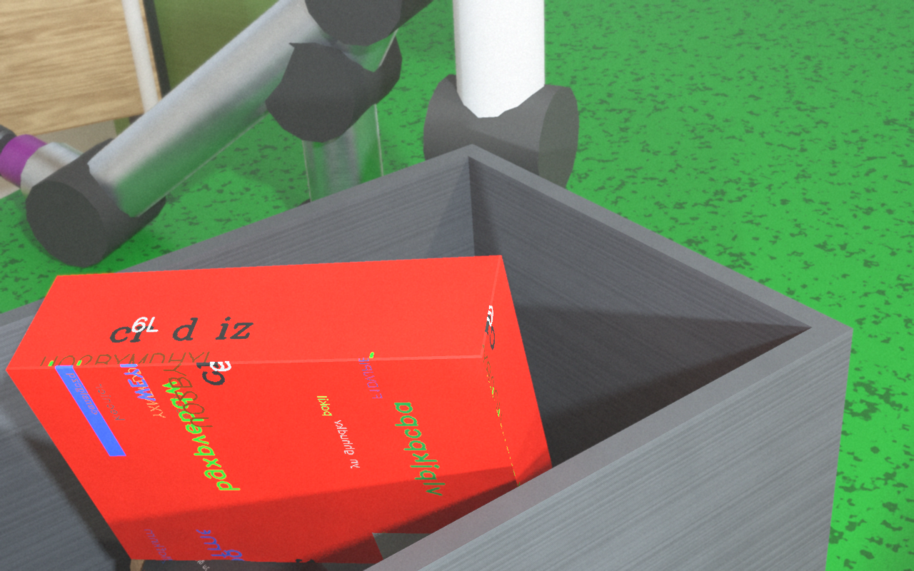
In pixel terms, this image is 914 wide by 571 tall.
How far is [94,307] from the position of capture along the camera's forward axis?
0.547 m

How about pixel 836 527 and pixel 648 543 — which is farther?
pixel 836 527

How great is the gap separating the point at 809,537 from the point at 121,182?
28.00 inches

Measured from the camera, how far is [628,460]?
515 millimetres

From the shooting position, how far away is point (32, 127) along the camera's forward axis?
210.0cm

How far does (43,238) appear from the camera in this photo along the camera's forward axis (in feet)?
3.755

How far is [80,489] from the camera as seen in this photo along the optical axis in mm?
702

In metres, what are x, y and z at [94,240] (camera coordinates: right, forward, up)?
(-0.330, 1.121, 0.041)

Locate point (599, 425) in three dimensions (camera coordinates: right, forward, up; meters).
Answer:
(0.089, 0.766, -0.087)

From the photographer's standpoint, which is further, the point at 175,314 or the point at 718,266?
the point at 718,266

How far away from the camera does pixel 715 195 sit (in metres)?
1.197

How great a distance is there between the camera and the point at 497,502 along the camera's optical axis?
19.35 inches

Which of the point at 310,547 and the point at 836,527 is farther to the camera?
the point at 836,527

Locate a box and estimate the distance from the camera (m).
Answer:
(285, 404), 0.517 m

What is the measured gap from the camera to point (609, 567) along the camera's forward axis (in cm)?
53.6

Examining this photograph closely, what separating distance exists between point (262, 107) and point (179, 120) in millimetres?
75

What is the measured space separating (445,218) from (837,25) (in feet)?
3.245

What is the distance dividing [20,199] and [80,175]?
21.3cm
